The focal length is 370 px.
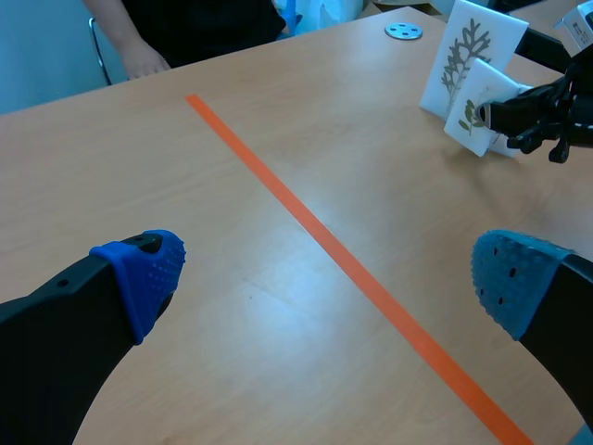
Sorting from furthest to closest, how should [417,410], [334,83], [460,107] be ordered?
[334,83], [460,107], [417,410]

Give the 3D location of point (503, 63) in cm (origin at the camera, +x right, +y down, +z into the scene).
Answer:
(25.5, -20.9, 45.2)

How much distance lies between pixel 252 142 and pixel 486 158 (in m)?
0.317

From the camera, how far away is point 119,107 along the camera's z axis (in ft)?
1.739

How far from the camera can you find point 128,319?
0.304 ft

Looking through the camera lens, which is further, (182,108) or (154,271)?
(182,108)

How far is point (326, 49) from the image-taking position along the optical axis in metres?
0.673

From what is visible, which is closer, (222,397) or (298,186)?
(222,397)

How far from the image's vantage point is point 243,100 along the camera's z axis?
553 millimetres

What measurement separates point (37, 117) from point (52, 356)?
0.574 m

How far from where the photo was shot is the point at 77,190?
422 millimetres

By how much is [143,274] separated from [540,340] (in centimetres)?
9.9

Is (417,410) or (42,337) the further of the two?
(417,410)

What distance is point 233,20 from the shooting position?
2.730 feet

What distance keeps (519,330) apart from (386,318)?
25.1 centimetres

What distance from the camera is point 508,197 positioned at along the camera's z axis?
1.454 feet

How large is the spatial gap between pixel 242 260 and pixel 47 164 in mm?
290

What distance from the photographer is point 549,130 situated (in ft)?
1.159

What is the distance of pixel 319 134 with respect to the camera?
50.6 cm

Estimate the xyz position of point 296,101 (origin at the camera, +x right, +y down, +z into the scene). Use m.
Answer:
(-0.005, -0.197, 0.557)

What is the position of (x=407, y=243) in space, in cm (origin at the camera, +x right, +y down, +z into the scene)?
(11.5, 1.4, 39.0)

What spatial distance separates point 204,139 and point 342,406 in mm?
369

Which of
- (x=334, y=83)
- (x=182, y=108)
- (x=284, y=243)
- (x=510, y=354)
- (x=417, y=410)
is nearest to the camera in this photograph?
(x=417, y=410)
